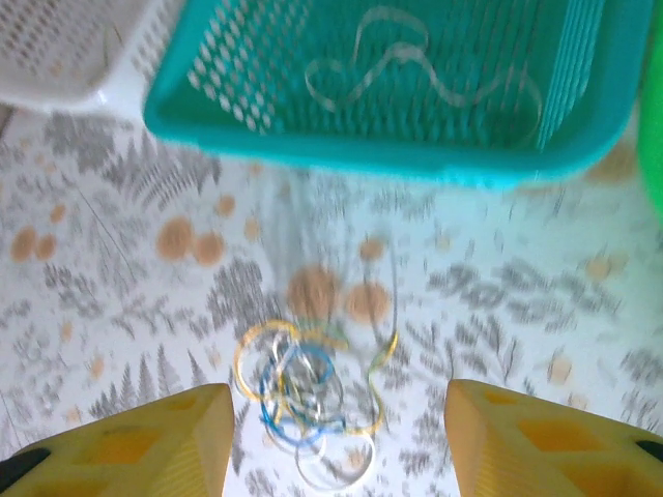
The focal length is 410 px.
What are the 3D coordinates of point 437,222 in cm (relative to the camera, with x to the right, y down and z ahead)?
(6.9, -1.8, 27.3)

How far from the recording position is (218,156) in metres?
0.36

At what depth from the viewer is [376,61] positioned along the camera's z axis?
1.060 feet

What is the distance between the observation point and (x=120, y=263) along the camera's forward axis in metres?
0.38

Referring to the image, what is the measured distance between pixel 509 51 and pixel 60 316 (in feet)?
1.48

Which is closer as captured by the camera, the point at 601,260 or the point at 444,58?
the point at 601,260

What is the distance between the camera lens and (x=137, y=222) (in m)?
0.38

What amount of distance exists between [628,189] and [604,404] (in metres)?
0.12

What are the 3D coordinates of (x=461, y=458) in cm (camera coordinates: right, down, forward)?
(2.7, 4.4, 8.4)

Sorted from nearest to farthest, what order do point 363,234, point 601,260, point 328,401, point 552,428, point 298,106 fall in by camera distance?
point 552,428 < point 601,260 < point 328,401 < point 363,234 < point 298,106

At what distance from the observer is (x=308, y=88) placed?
0.34 metres

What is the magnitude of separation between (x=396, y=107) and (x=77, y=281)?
33.9cm

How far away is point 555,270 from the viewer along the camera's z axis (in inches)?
9.36

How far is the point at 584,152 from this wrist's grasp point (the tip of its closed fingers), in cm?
12.9

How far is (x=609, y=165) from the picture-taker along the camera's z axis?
0.24 meters

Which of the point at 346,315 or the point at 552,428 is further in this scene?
the point at 346,315

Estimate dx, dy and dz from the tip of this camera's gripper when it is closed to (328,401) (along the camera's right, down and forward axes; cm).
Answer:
(-0.5, 6.5, 17.3)

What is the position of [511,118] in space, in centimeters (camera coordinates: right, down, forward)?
(11.8, -8.6, 26.8)

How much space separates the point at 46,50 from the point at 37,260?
0.23m

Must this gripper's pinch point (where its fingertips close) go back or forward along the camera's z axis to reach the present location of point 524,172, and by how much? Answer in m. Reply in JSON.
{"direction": "forward", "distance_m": 0.063}

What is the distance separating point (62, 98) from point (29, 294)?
0.23m

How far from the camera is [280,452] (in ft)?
0.88

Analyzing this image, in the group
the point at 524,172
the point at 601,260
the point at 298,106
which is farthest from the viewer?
the point at 298,106

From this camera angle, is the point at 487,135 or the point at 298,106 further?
the point at 298,106

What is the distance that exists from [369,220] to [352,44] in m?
0.16

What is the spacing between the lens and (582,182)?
9.65 inches

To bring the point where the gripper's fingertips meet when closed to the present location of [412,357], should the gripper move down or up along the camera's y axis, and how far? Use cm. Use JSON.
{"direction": "down", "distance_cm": 3.3}
